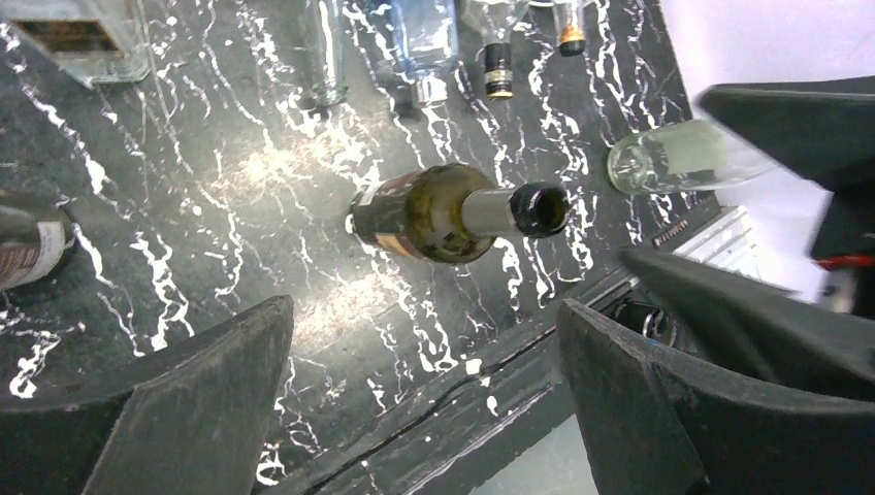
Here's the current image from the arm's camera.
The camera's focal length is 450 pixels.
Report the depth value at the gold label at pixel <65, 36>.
roughly 28.8 cm
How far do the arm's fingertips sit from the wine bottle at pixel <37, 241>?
roughly 31.1 cm
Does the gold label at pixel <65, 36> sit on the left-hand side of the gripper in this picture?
yep
